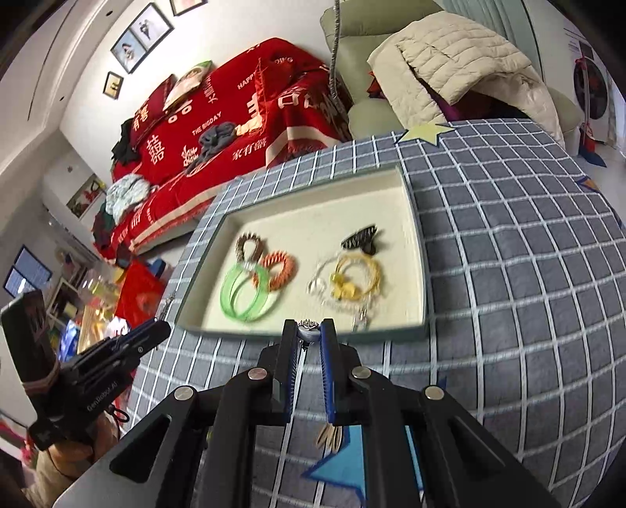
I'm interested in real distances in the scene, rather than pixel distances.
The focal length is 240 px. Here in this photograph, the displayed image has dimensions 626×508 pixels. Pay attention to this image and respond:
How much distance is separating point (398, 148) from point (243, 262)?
1.009 feet

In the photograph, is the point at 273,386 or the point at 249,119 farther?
the point at 249,119

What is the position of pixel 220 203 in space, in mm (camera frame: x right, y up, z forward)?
(-194, 145, 512)

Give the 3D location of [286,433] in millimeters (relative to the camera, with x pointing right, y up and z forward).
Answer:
(-17, -145, 173)

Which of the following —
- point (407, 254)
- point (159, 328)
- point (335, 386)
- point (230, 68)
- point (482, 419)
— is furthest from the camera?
point (230, 68)

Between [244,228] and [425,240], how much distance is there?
0.921 feet

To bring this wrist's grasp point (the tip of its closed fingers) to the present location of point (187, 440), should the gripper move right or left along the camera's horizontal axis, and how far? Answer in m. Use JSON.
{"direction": "left", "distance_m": 0.033}

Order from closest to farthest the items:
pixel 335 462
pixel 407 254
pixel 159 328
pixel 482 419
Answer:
pixel 482 419, pixel 335 462, pixel 159 328, pixel 407 254

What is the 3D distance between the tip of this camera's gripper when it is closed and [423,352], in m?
0.11

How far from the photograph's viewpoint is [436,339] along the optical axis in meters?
0.17

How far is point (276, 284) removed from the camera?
27.1 cm

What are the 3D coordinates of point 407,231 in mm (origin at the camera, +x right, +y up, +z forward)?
(109, 39, 244)

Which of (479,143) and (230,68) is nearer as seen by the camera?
(479,143)

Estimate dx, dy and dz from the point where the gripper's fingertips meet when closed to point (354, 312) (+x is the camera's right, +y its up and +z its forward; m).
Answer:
(0.043, -0.005, 0.087)

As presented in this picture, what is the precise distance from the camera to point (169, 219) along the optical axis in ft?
4.59

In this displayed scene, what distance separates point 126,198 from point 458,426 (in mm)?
2499

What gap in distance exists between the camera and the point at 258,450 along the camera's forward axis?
0.17 m

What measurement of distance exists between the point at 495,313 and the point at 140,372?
483mm

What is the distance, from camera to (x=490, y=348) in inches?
5.52

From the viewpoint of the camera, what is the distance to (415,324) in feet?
0.50

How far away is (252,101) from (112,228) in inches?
74.39

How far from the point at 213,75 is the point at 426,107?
4.990 feet

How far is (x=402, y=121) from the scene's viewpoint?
512 millimetres

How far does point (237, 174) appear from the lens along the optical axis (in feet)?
3.55

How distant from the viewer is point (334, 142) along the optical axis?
0.84 metres

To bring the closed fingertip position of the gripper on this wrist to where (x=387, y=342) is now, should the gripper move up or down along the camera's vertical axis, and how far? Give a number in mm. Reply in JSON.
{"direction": "down", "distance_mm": 26}

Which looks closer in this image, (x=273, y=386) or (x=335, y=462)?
(x=273, y=386)
